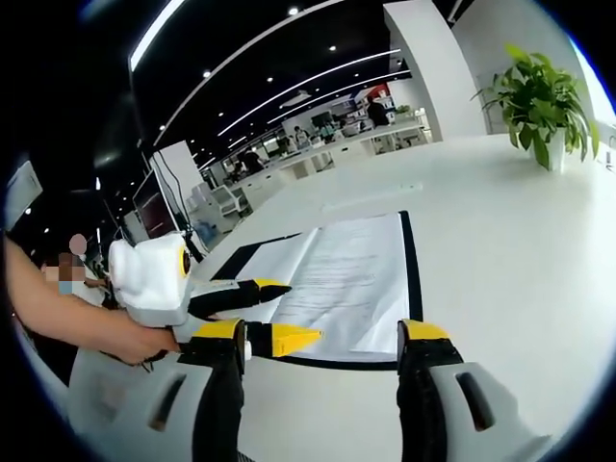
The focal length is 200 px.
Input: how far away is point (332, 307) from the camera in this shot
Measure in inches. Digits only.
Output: 9.7
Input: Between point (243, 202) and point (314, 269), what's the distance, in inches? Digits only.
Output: 127.2
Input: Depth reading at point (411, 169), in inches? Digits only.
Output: 24.0
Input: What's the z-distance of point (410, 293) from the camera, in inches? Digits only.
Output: 8.7
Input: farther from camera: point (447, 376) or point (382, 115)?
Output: point (382, 115)
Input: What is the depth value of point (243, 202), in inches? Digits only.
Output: 128.1
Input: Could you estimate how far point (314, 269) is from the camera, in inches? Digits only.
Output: 13.1
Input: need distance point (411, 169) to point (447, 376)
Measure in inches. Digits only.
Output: 26.3
